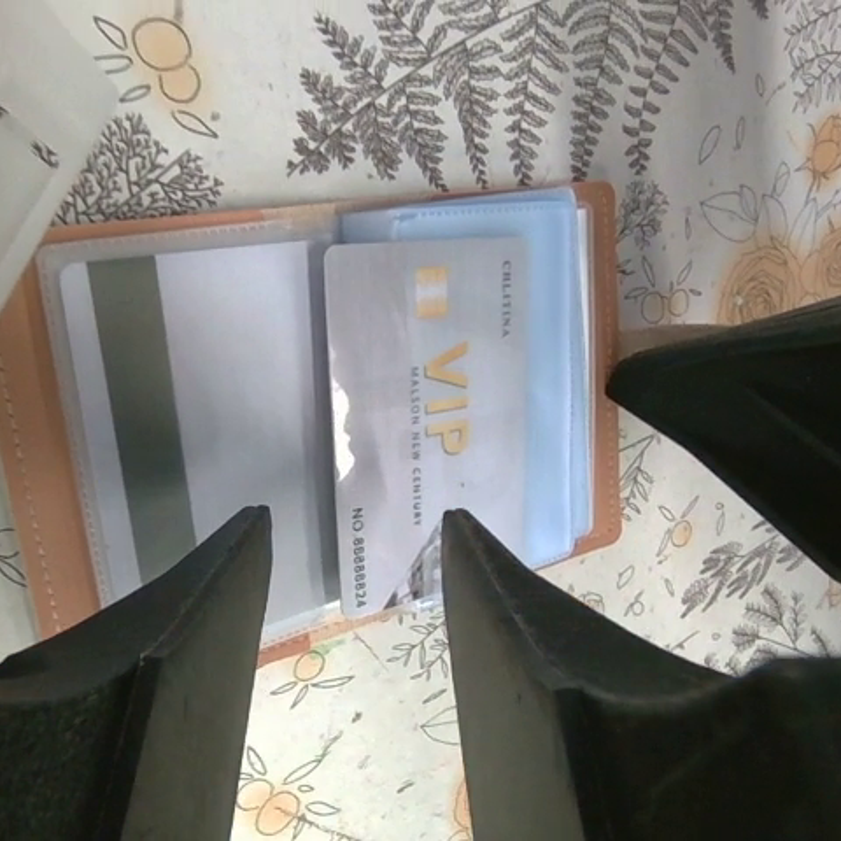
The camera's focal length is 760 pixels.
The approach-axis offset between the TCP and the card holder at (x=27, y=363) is 0.016 m.
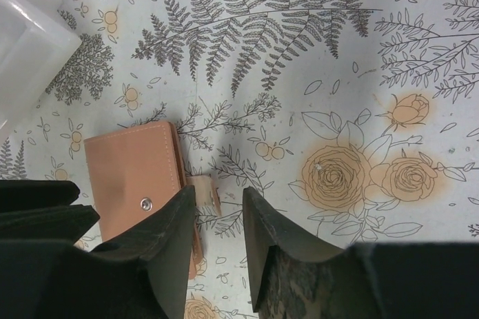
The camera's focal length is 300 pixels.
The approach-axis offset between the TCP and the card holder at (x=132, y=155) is 0.045 m.
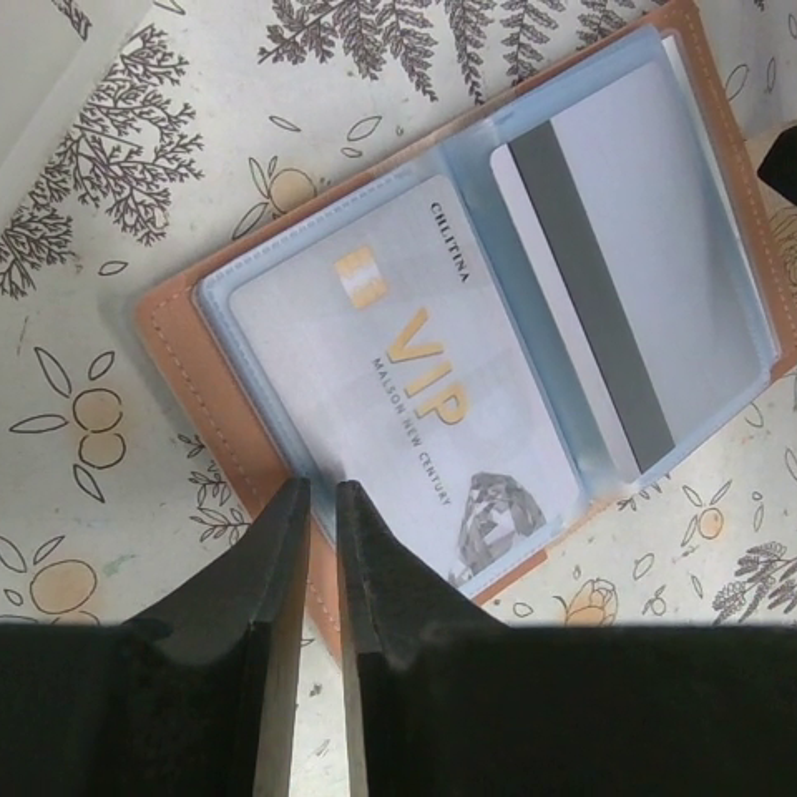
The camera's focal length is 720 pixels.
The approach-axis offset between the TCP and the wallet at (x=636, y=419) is 0.027 m.
